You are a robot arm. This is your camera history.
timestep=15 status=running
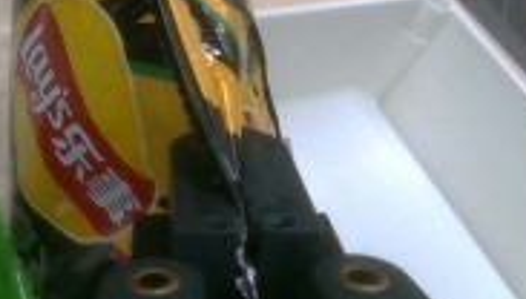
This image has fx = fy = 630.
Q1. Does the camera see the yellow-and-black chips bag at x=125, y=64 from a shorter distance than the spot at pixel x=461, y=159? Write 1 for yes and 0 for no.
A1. 1

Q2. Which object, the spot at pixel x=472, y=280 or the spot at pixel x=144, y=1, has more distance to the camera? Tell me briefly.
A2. The spot at pixel x=472, y=280, by depth.

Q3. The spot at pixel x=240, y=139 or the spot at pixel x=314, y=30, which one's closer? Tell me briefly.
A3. The spot at pixel x=240, y=139 is closest.

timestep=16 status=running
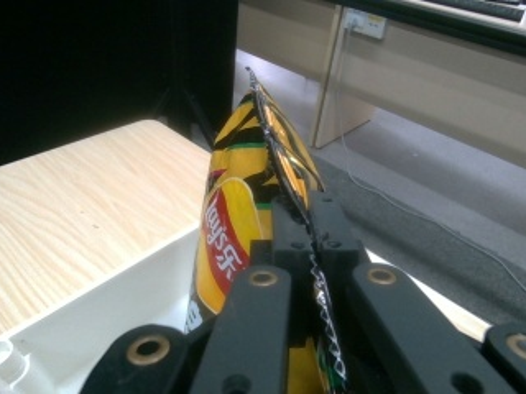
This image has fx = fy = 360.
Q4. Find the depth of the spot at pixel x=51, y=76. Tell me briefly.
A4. Depth: 43 in.

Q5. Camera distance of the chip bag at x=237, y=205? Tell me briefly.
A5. I'd estimate 5 in.

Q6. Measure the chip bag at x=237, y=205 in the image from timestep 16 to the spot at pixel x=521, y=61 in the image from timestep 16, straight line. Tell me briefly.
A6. 54 in or so.

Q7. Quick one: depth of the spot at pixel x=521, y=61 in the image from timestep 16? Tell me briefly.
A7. It's 44 in away.

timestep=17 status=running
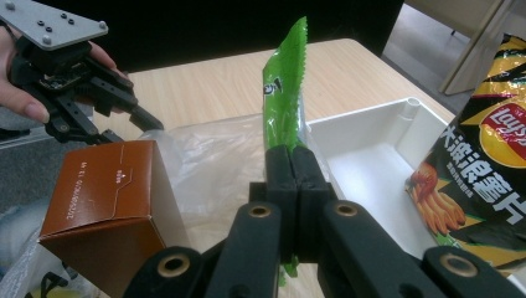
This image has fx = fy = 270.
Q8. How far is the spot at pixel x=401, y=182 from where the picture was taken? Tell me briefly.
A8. 15 in or so.

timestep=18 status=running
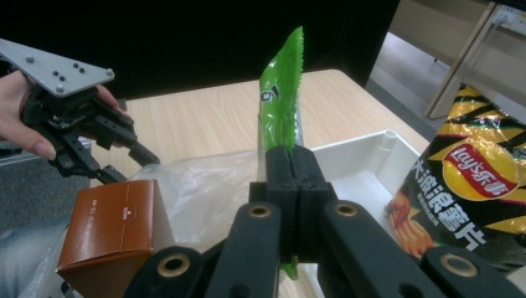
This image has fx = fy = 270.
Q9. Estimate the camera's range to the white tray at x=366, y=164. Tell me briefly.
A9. The depth is 17 in.

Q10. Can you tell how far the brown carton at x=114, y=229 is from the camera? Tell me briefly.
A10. 6 in from the camera.

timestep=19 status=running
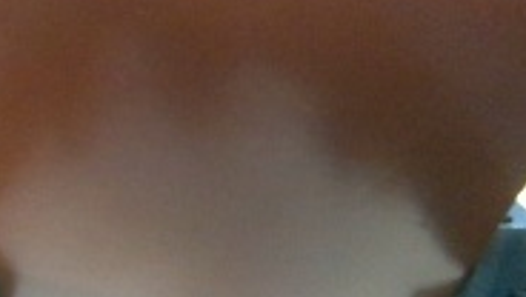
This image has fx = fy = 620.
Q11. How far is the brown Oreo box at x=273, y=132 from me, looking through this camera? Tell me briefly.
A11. 2 in or so.

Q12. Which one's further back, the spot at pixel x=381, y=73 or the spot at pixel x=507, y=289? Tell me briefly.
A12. The spot at pixel x=507, y=289 is the more distant one.

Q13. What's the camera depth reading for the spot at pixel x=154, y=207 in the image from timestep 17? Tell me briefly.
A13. Roughly 5 in from the viewpoint.

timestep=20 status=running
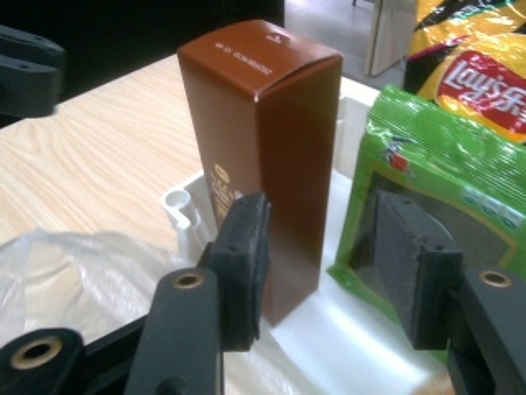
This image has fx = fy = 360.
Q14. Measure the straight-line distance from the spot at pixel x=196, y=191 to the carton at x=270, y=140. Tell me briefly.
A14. Estimated: 5 in.

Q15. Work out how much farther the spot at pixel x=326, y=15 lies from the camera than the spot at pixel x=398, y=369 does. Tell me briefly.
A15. 81 in.

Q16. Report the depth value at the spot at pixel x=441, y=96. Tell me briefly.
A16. Approximately 7 in.

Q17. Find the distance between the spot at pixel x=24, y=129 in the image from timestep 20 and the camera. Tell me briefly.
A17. That's 18 in.

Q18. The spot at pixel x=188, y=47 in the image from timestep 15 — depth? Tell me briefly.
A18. It's 4 in away.

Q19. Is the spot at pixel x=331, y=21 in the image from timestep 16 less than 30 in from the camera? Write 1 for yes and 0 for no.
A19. 0

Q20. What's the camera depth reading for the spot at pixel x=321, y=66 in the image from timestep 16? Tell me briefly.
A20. Around 63 in.

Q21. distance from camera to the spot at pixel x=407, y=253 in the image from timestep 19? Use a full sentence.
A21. The spot at pixel x=407, y=253 in the image from timestep 19 sits about 3 in away.

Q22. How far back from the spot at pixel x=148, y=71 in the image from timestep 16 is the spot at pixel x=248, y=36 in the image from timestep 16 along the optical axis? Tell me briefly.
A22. Estimated 17 in.

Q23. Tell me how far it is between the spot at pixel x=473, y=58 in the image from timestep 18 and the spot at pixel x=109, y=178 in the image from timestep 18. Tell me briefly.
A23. My estimate is 70 in.

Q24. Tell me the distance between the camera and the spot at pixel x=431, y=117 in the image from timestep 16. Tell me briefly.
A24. 55 in, roughly.

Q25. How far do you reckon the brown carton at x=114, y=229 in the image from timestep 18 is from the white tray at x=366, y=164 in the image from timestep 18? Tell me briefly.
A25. Around 15 in, point to point.

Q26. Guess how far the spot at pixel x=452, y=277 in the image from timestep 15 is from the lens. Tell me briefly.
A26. Depth: 15 in.

